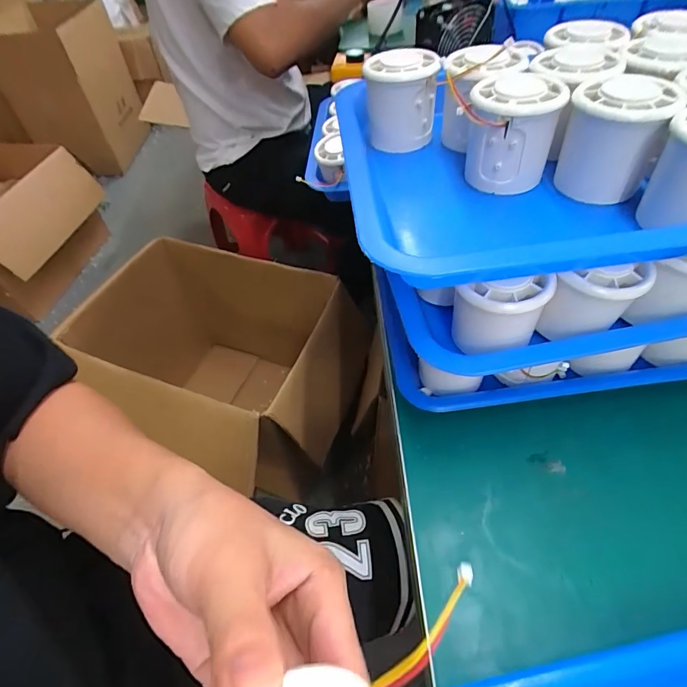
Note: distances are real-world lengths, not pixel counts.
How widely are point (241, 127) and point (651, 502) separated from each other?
3.119 feet

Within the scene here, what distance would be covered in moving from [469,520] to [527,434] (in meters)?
0.079

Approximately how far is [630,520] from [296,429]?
0.537m

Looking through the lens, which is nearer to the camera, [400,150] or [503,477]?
[503,477]

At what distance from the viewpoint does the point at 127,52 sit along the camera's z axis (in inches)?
81.26

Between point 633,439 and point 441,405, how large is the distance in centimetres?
14.1

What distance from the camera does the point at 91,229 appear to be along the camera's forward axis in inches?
63.64

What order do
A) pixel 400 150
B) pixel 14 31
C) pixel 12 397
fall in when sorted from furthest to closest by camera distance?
1. pixel 14 31
2. pixel 400 150
3. pixel 12 397

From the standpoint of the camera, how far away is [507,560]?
0.263 meters

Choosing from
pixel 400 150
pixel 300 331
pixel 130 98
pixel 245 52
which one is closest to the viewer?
pixel 400 150

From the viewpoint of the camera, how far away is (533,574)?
25.7 cm

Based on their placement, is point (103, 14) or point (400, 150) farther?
point (103, 14)

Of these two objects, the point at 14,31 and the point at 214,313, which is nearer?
the point at 214,313

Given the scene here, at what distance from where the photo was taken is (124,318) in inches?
49.08

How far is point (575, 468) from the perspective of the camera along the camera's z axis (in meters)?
0.295

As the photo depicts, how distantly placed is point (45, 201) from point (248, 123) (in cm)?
109.1

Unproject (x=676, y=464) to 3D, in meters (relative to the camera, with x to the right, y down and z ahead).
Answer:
(0.231, 0.084, 0.295)

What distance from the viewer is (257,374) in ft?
4.022

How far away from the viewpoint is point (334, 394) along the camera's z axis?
838 mm

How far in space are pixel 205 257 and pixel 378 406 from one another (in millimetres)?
594

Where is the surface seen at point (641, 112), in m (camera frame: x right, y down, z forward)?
(0.164, -0.127, 0.233)

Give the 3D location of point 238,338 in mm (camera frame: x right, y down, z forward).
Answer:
(-304, -15, 1232)

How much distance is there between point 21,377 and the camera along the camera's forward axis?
0.977 feet
